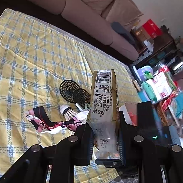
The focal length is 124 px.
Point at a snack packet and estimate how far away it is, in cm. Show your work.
Pixel: (104, 102)
Opposite edges: (88, 114), (118, 114)
Size in pixels = 118 - 88 = 30 px
True size: about 2.2 cm
Distance = focal length * true size / size in pixels = 124 * 2.2 / 30 = 9.1 cm
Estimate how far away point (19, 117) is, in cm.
18.1
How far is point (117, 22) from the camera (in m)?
1.495
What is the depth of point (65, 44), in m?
0.427
